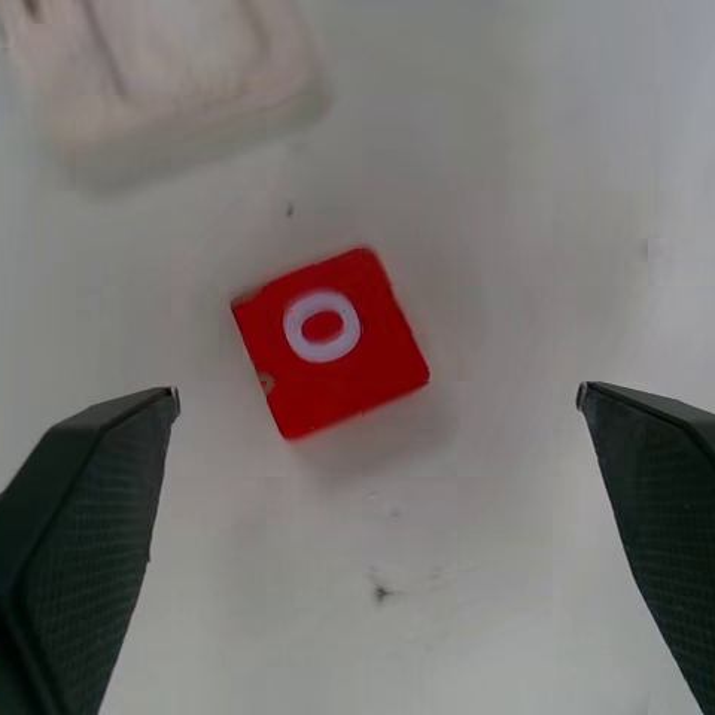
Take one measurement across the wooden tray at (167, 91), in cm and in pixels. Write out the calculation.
Real span ≈ 7.7 cm
Edge pixels: (24, 91), (325, 91)
Span in the image = 325 − 24 = 301 px
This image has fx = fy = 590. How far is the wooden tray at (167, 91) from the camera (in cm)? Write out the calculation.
Distance = focal length × real span / span in the image = 590 × 7.7 / 301 = 15.1 cm
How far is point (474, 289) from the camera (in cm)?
15.6
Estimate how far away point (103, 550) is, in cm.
7.2
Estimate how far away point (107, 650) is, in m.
0.074
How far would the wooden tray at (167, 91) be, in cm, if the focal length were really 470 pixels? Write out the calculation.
Distance = focal length × real span / span in the image = 470 × 7.7 / 301 = 12.0 cm
